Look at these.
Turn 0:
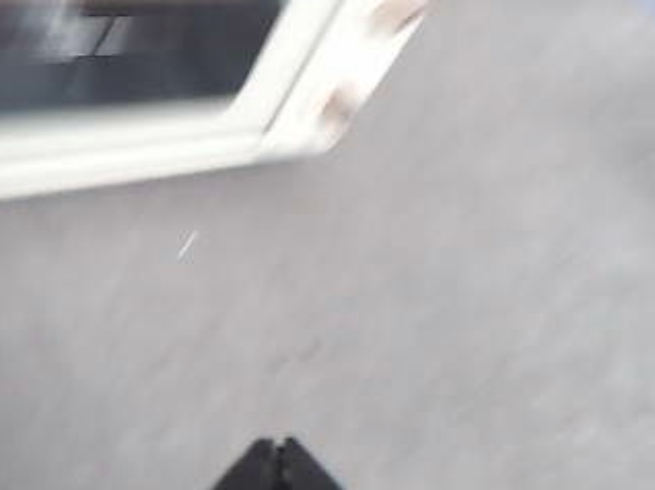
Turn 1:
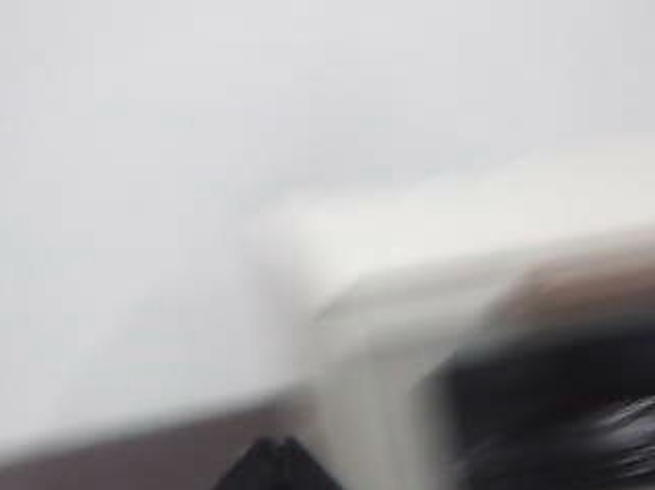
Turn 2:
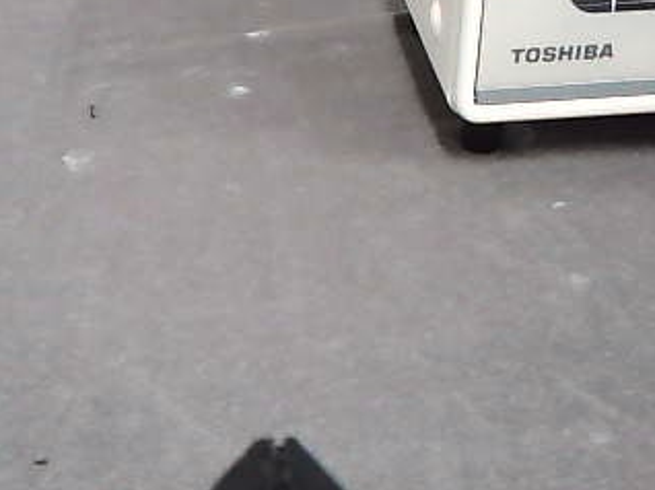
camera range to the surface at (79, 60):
52.8 cm.
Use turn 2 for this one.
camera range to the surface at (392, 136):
44.4 cm.
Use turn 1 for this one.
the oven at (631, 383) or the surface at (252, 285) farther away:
The surface at (252, 285).
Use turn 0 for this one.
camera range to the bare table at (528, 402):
59.7 cm.
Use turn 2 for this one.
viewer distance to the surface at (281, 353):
31.4 cm.
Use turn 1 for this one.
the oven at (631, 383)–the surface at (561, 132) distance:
40.4 cm.
